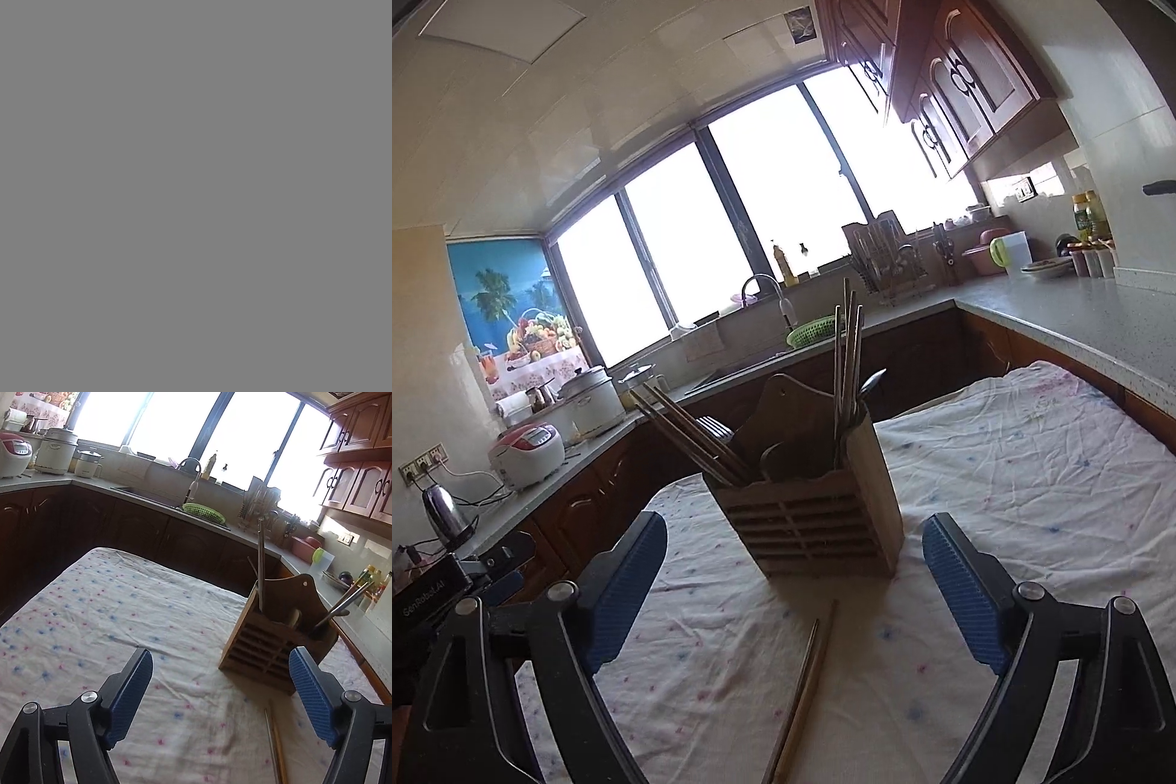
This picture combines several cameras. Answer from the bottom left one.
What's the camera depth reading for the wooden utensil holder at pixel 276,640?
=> 0.354m
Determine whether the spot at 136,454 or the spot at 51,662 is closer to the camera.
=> the spot at 51,662
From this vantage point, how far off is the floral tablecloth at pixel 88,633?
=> 0.344m
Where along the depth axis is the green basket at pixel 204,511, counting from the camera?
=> 1.564m
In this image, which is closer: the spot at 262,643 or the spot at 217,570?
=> the spot at 262,643
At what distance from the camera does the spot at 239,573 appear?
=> 1.608m
